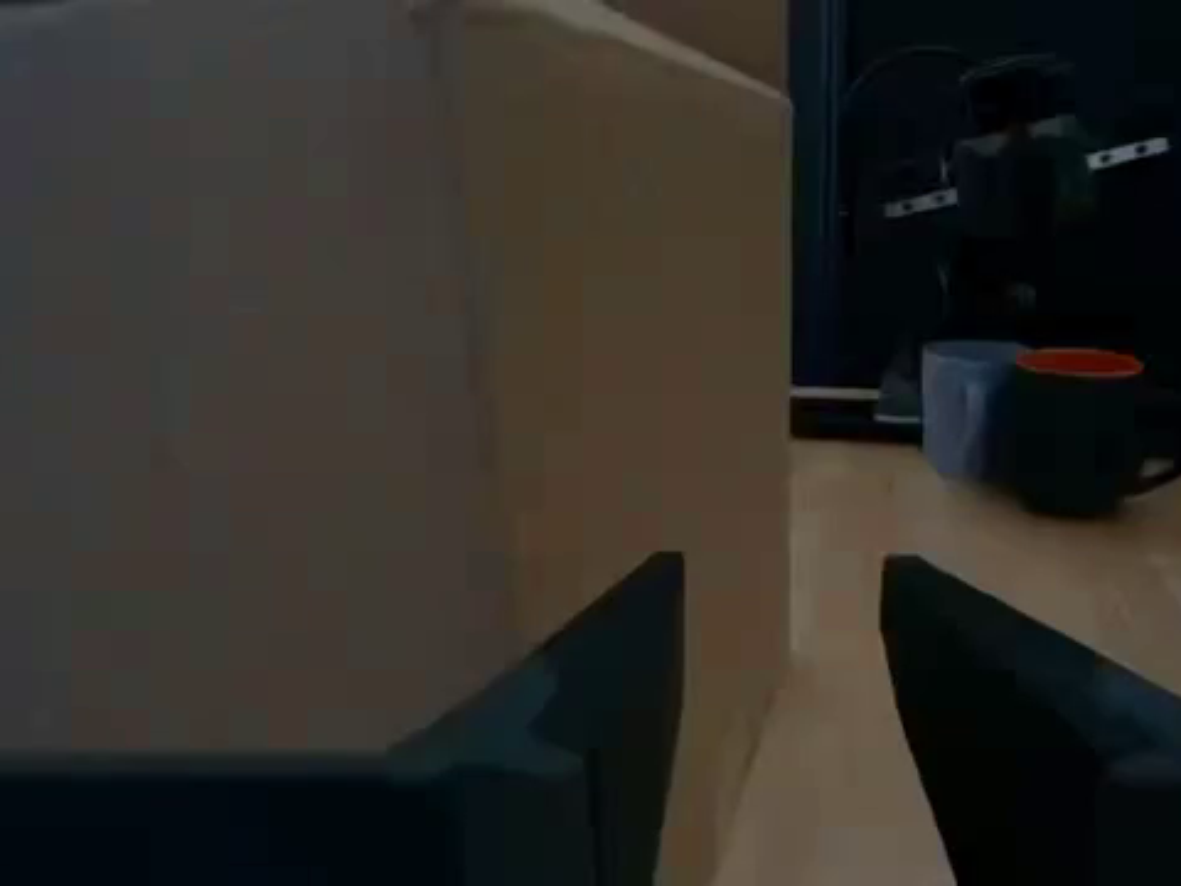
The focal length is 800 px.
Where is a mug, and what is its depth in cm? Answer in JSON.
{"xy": [1086, 402], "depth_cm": 49.1}
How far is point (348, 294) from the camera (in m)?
0.133
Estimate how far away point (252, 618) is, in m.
0.158
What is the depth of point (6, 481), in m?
0.161
